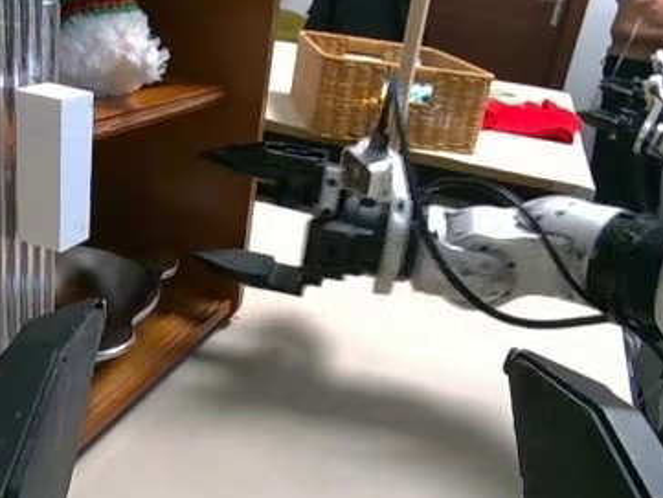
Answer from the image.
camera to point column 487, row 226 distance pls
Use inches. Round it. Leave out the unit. 17
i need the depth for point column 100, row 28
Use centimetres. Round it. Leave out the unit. 34
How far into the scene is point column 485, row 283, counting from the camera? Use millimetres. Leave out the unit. 437
